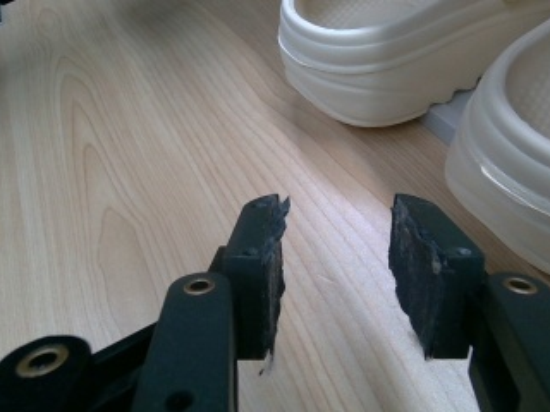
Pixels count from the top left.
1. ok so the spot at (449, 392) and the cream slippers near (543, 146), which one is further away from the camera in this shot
spot at (449, 392)
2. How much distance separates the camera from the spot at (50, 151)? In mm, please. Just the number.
252
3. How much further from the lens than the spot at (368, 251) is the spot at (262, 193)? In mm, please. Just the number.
31
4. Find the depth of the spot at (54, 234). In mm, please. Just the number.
213
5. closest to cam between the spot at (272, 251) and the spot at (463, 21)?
spot at (272, 251)
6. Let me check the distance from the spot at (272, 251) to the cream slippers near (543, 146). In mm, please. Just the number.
81
